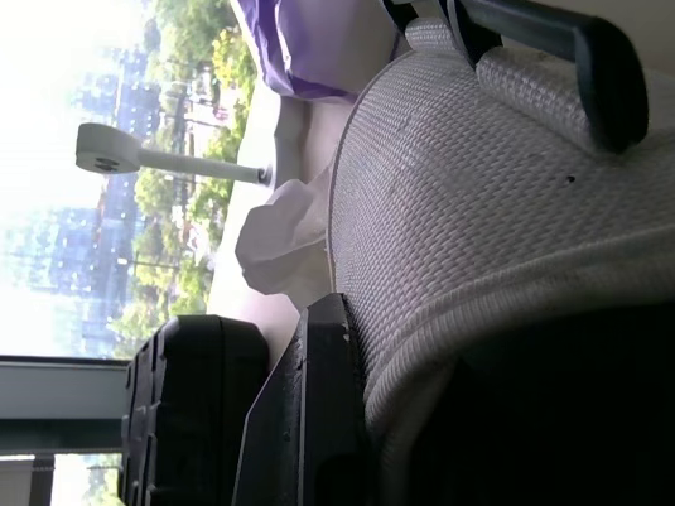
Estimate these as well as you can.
The camera is separated from the spot at pixel 528,72 by 2.8 inches.
In the comparison between the spot at pixel 551,95 and the spot at pixel 425,73, the closer to the camera is the spot at pixel 551,95.
The spot at pixel 399,361 sits 2.4 inches from the camera.
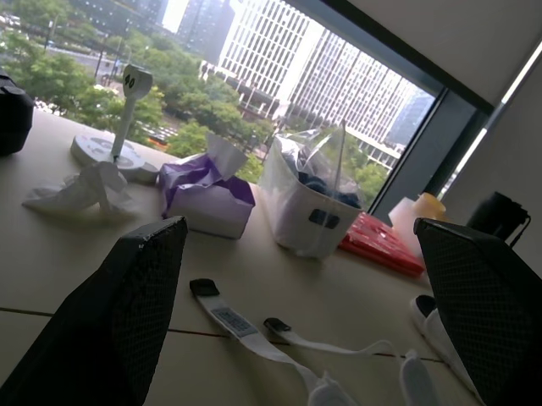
The camera is separated from the spot at pixel 501,267 by 2.6 inches.
In the comparison between the spot at pixel 475,120 and the spot at pixel 243,18, the closer to the camera is the spot at pixel 243,18.
The spot at pixel 434,225 sits 3.7 inches from the camera.
